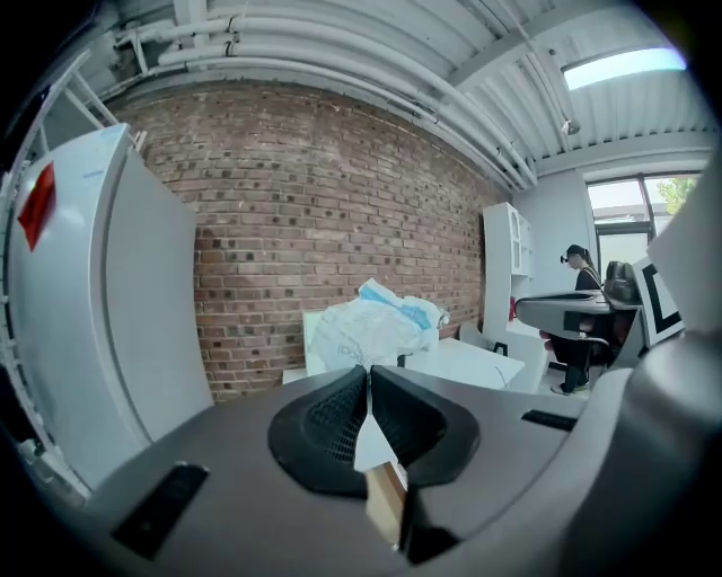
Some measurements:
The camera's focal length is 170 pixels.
The actual distance between the spot at column 219, row 387 and the spot at column 439, row 241 is close to 165.0 cm.
The spot at column 209, row 259 and the spot at column 209, row 227 are 15.0 cm apart.
From the spot at column 433, row 271 to the spot at column 214, row 242 it is 131.9 cm.
Of the pair the spot at column 433, row 271 and the spot at column 214, row 242, the one farther out is the spot at column 433, row 271.
The spot at column 219, row 387 is at a depth of 62.5 cm.
From the viewpoint of this photo, the spot at column 439, row 241 is 120.3 cm away.
The distance between the camera and the spot at column 209, row 259 comes out to 60.5 cm.
